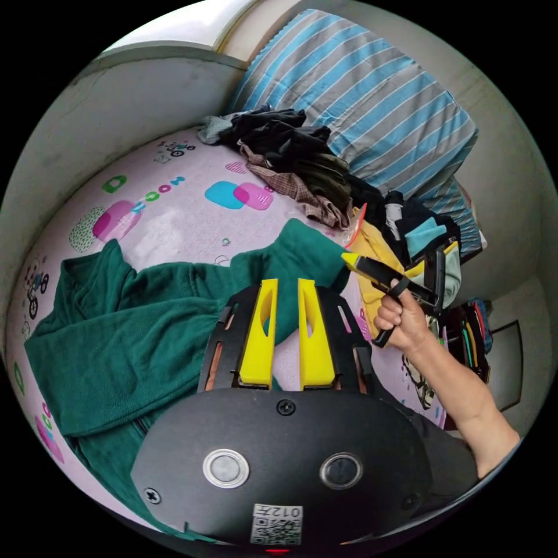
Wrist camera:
depth of the point at column 178, row 231:
336 mm
the point at column 139, row 266/the point at column 320, row 371 farther from lens:
The point at column 139, row 266
the point at column 191, row 319 observed depth:
260 mm
direct distance the point at column 349, row 364–the point at column 157, row 238:
421 mm
distance the point at column 178, row 231 to the point at column 139, row 266:
125 mm
farther item, the point at column 157, row 238 vs the point at column 349, row 364:
The point at column 157, row 238
